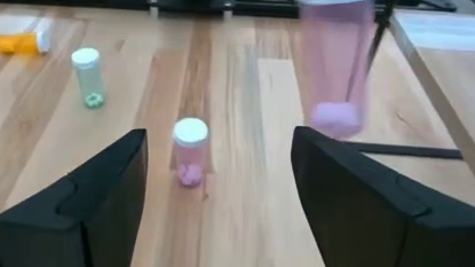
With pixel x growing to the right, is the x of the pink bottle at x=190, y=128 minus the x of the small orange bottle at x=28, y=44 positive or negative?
Positive.
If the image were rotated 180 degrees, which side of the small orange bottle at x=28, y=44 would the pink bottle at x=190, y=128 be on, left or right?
Left.
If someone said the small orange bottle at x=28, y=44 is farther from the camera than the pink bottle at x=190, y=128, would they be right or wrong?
Right.
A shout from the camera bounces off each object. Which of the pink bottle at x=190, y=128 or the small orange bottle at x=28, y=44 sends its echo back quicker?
The pink bottle.
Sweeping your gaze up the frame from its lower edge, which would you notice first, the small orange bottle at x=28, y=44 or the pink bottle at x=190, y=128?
The pink bottle.
